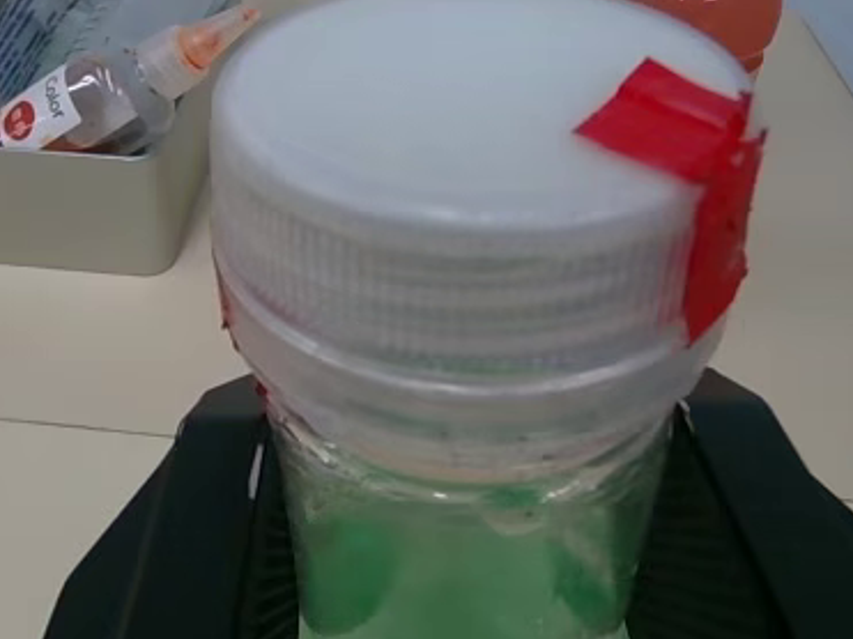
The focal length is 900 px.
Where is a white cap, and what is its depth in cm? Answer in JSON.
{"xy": [454, 276], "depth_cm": 5.4}
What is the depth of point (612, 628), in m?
0.08
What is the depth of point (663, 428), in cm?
7.0
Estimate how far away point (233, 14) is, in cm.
31.2
